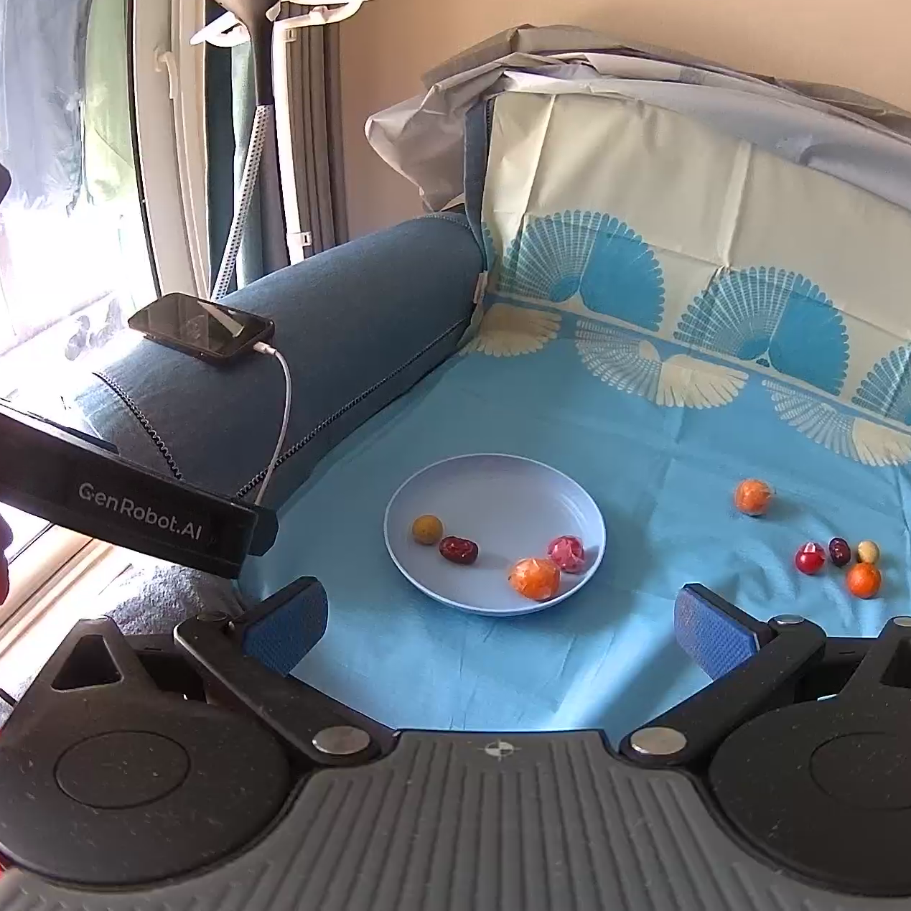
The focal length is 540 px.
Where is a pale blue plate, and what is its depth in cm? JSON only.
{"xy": [500, 481], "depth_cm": 53.2}
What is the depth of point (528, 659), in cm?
38.7
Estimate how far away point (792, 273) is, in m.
0.648
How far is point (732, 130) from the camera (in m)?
0.587
